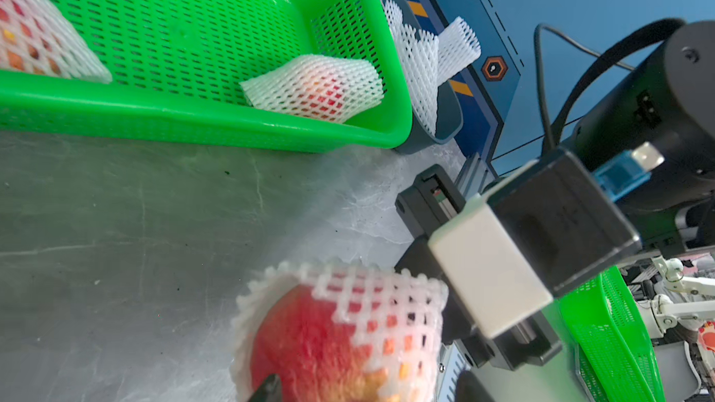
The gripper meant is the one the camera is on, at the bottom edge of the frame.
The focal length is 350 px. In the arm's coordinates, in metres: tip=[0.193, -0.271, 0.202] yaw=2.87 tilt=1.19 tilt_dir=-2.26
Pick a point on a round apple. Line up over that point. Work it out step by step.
Round apple: at (316, 362)
Going straight down, the gripper lands at: (344, 392)
Offset right in the picture ≈ -0.010 m
Offset up in the picture ≈ 0.007 m
Picture right, in the arm's axes = (cos(yaw), sin(yaw)) = (cos(2.87), sin(2.87)) = (-0.963, 0.268)
Picture up, in the arm's axes = (-sin(yaw), cos(yaw)) = (-0.268, -0.963)
Move = offset right * picture right + offset up * picture up = -0.010 * (-0.963, 0.268) + 0.007 * (-0.268, -0.963) = (0.008, -0.009) m
Goal = tip + move = (0.193, -0.271) + (0.008, -0.009) = (0.201, -0.280) m
Length of the move = sqrt(0.008^2 + (-0.009)^2) = 0.012 m
Lined up already (within 0.02 m)? 0.012 < 0.02, so yes
